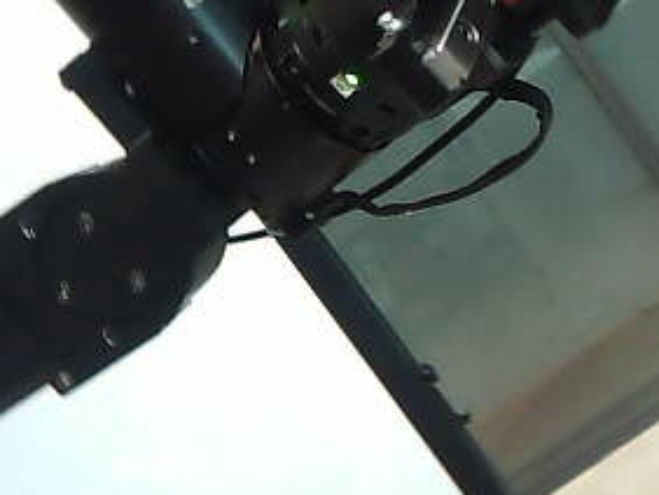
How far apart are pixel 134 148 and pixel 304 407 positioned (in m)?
0.517

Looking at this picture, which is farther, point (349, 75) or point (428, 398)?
point (428, 398)

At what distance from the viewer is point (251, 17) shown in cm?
33.0

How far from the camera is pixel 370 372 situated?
0.817 metres

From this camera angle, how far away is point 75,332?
1.146ft

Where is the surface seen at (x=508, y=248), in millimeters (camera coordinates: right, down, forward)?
(466, 3, 2740)

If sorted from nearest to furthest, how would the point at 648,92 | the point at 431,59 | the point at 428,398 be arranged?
the point at 431,59 < the point at 428,398 < the point at 648,92

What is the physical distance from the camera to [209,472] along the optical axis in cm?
85.9

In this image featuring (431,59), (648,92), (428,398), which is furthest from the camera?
(648,92)

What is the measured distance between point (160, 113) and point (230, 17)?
37 millimetres

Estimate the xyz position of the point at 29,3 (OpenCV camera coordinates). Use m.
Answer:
(-0.223, -0.183, 0.815)

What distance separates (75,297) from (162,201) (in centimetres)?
4.3

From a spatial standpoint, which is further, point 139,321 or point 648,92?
point 648,92

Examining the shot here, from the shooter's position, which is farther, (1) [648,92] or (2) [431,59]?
(1) [648,92]

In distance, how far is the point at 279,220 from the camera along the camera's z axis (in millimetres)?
343

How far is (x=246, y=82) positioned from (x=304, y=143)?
2.5cm

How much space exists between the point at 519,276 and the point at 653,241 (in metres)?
0.355

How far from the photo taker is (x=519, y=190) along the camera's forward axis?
8.870 feet

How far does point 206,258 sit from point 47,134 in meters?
0.527

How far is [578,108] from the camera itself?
2639 millimetres

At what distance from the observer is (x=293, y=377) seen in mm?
822

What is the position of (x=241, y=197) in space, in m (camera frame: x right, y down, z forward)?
(-0.027, -0.016, 0.337)

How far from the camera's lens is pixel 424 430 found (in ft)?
2.696
